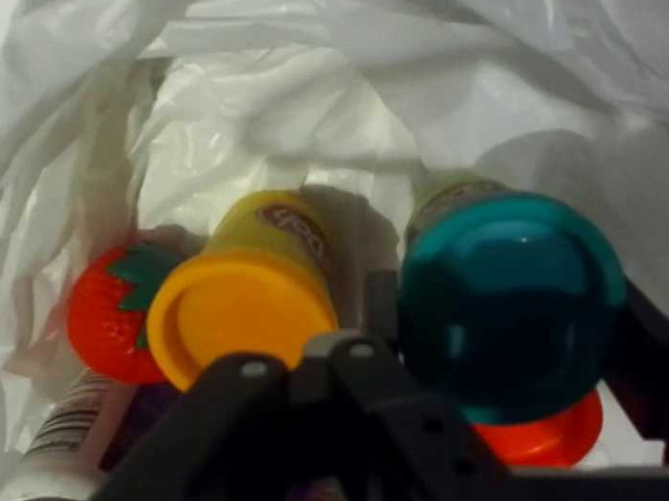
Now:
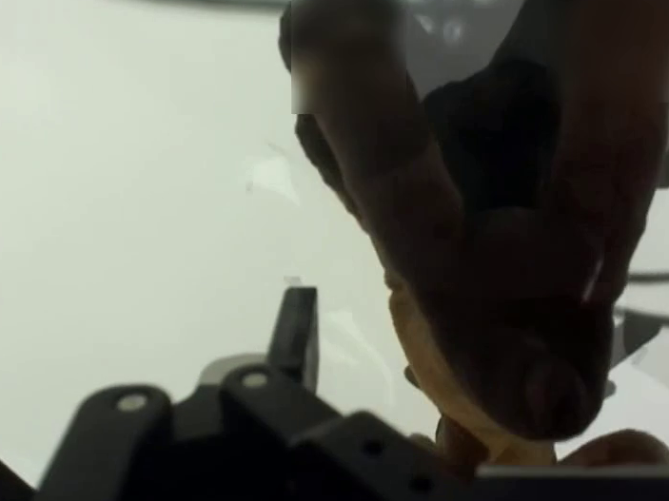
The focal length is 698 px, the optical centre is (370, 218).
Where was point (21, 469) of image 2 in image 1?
out of view
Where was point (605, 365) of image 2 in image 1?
moved
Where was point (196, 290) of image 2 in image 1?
out of view
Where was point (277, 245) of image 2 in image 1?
out of view
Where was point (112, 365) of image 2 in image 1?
out of view
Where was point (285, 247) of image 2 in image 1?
out of view
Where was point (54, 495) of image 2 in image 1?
on the gripper
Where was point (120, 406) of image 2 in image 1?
on the gripper
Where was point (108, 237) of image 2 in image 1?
out of view
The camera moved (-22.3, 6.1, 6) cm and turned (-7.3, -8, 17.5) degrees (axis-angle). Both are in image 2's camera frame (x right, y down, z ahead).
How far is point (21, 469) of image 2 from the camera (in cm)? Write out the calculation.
Match in image 1: out of view, so can't triangulate
Depth by eye ≈ 34.7 cm
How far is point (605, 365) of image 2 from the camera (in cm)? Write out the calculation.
Match in image 1: it moved, so can't triangulate
Depth by eye ≈ 15.9 cm
